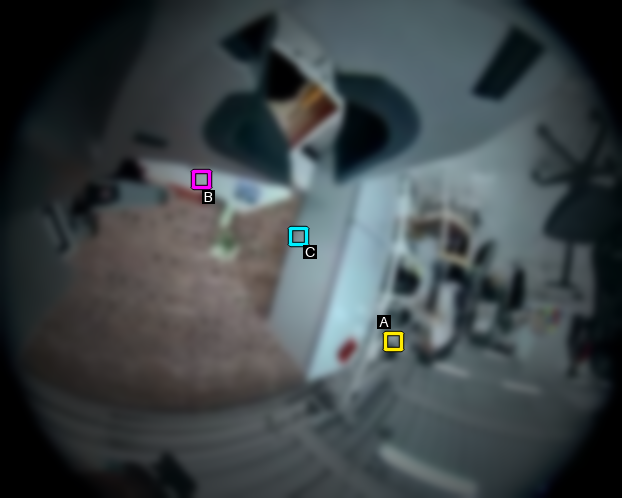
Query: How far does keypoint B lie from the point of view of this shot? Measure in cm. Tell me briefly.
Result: Roughly 45.9 cm.
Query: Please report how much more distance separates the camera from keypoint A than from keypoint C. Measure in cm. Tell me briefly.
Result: My estimate is 44.6 cm.
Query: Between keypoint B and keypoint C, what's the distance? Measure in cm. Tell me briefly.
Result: 67.5 cm or so.
